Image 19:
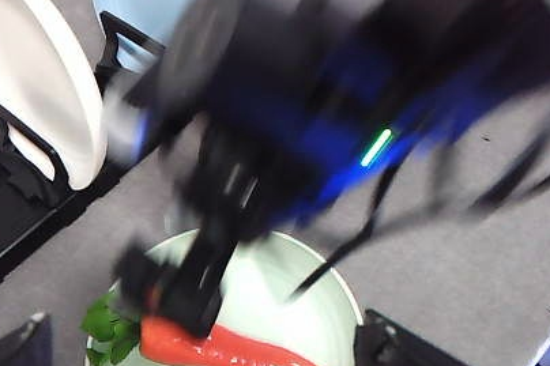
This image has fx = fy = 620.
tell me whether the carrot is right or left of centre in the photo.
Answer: left
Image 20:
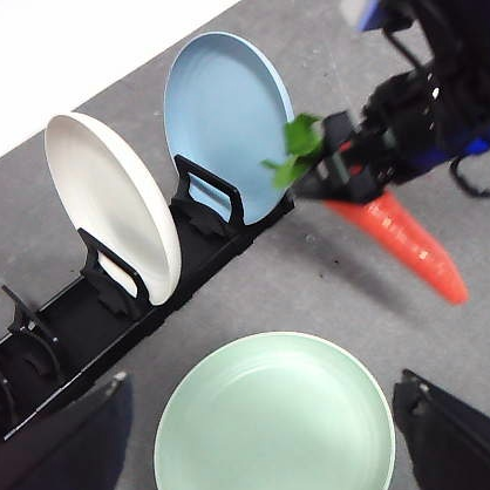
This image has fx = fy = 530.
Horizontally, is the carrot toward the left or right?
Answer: right
